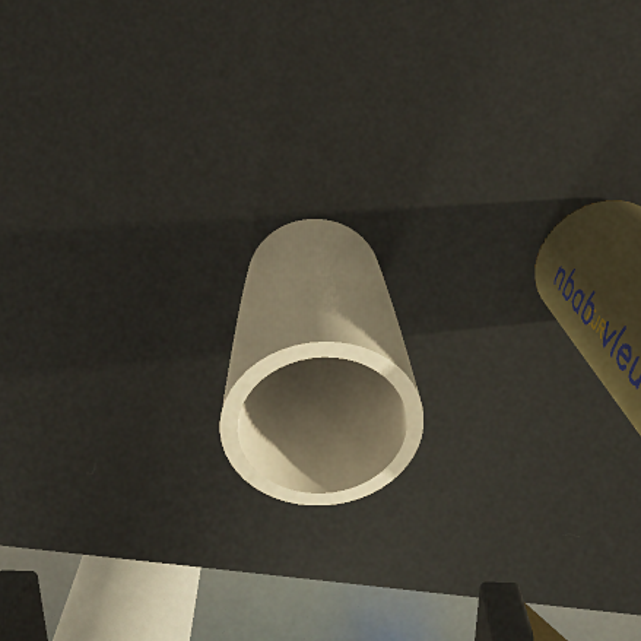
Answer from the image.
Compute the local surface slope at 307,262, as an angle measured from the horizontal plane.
89 deg

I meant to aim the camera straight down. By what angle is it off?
29 deg

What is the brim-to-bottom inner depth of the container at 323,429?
3.5 in

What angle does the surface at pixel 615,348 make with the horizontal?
90 deg

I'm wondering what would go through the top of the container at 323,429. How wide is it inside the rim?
1.8 in

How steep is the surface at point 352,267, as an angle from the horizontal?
89 deg

